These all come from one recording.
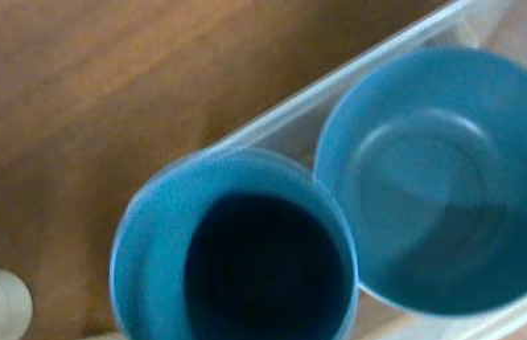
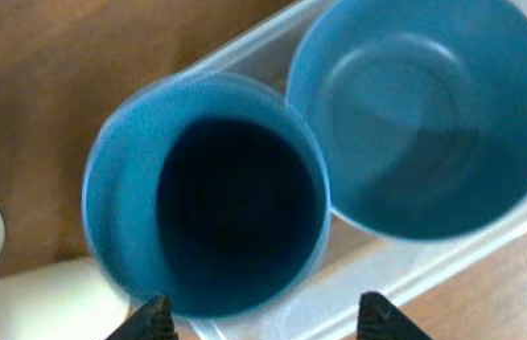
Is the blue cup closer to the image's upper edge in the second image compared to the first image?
yes

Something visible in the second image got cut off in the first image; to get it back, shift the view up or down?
down

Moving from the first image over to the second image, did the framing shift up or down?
down

